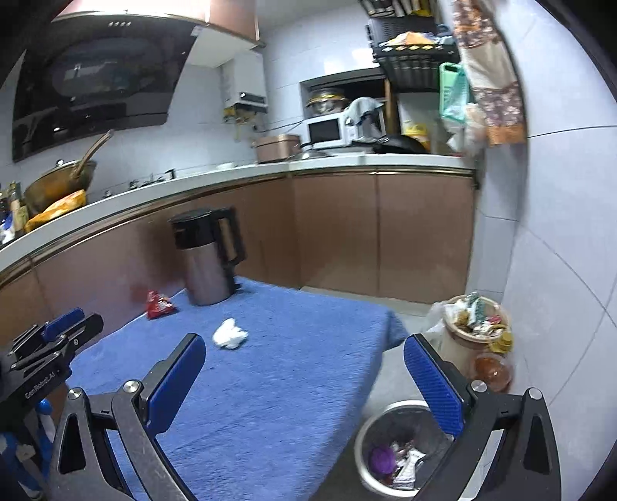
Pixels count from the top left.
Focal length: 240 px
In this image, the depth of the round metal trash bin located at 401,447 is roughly 48.2 cm.
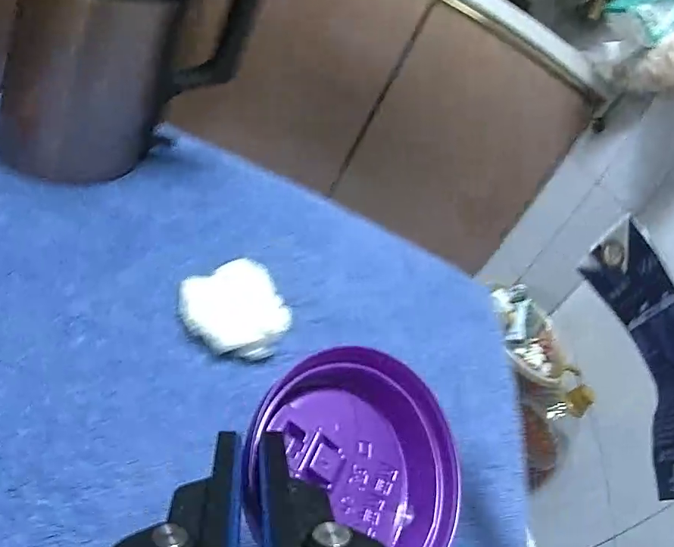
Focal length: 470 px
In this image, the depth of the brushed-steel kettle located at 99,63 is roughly 28.8 cm.
